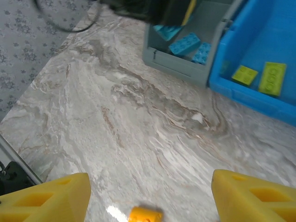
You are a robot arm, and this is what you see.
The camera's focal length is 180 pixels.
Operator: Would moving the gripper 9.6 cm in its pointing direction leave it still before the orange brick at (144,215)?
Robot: Yep.
